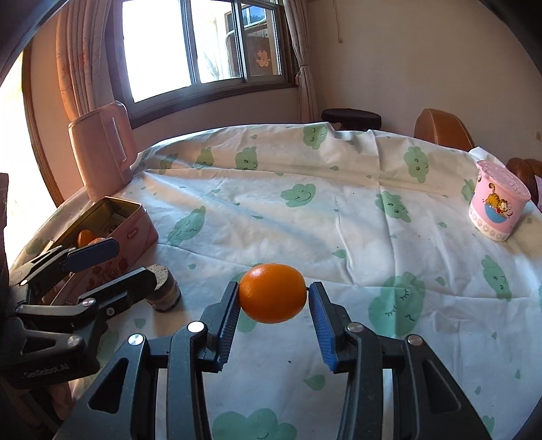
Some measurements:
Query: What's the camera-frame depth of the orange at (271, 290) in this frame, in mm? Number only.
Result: 103
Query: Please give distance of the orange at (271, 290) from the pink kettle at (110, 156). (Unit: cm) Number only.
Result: 48.7
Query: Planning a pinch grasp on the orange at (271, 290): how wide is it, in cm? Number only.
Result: 3.6
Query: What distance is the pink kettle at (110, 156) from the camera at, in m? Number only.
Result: 0.342
